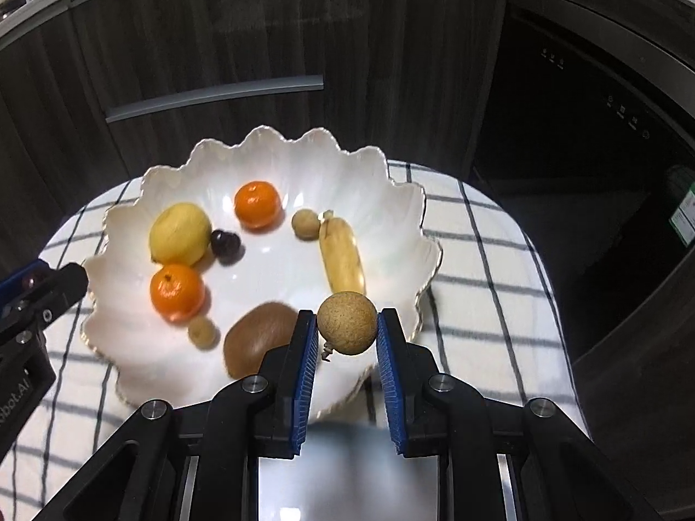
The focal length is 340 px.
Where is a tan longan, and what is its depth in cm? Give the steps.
Location: (346, 325)
Edges: (347, 291), (347, 355)
Size in the image = 355 - 291 = 64 px
Physical size ≈ 2.3 cm
Depth = focal length · physical size / size in the image = 340 · 2.3 / 64 = 12.2 cm
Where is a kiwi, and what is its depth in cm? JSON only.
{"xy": [256, 336], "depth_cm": 19.6}
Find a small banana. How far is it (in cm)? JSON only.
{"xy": [341, 262], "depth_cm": 26.5}
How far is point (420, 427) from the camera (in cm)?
6.6
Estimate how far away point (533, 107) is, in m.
0.56
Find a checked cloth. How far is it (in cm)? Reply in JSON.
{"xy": [494, 271], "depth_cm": 29.5}
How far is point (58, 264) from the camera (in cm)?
29.9
